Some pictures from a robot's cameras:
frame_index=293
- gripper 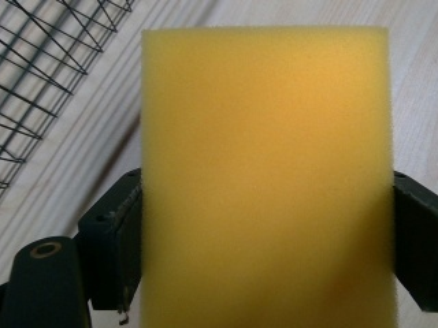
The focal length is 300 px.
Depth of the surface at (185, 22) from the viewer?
15.9 centimeters
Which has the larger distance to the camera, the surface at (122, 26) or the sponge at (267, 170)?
The surface at (122, 26)
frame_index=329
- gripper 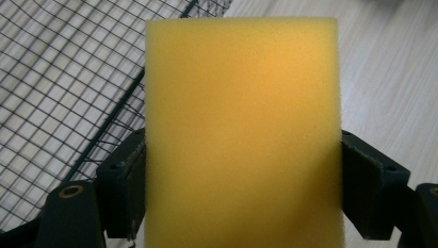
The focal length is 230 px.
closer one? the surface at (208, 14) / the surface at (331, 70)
The surface at (331, 70)
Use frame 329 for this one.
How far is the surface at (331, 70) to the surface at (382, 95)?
18.6 centimeters
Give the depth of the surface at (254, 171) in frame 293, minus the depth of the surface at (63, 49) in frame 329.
-13.2 centimeters
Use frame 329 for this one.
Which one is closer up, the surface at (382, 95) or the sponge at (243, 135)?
The sponge at (243, 135)
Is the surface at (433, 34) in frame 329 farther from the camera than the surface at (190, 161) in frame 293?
Yes
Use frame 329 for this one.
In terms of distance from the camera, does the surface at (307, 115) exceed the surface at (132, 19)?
No
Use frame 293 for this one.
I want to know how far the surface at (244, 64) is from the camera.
7.5 centimeters
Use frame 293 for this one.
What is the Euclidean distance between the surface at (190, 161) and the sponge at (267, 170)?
2.0 centimeters
